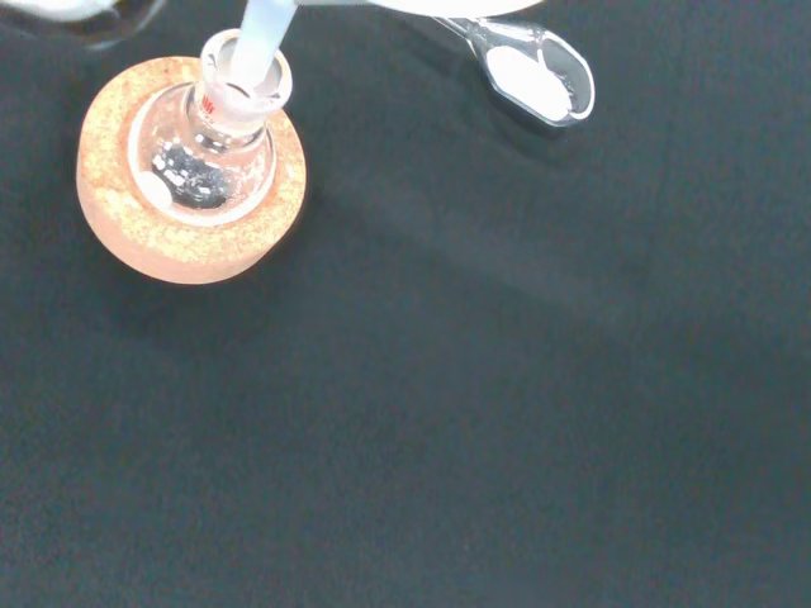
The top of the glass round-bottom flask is 4 in above the tabletop.
